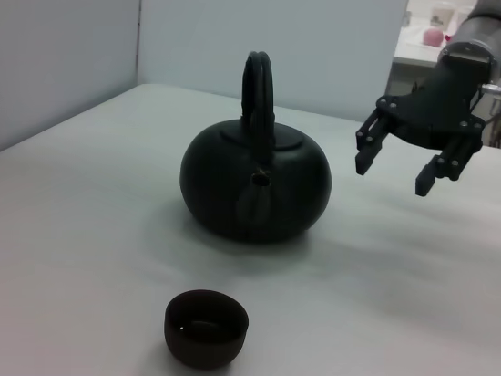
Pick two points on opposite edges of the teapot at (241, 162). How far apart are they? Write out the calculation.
Actual size ≈ 11.3 cm
Edge pixels: (183, 196), (298, 130)
Apparent size = √((298 − 183)² + (196 − 130)²) = 133 px
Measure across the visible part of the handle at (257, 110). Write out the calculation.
Actual size ≈ 8.2 cm
Edge pixels: (257, 53), (257, 159)
Apparent size = 159 − 53 = 106 px
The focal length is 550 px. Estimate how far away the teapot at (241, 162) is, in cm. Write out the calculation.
Depth = focal length × actual size / apparent size = 550 × 11.3 / 133 = 46.7 cm
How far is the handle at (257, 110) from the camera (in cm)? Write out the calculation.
Depth = focal length × actual size / apparent size = 550 × 8.2 / 106 = 42.5 cm
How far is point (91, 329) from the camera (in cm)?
36.0
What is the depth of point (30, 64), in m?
0.635
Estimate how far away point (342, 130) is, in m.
0.797
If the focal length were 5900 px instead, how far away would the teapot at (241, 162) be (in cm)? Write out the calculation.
Depth = focal length × actual size / apparent size = 5900 × 11.3 / 133 = 501.3 cm
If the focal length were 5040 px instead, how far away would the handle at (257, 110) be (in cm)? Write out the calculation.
Depth = focal length × actual size / apparent size = 5040 × 8.2 / 106 = 389.9 cm
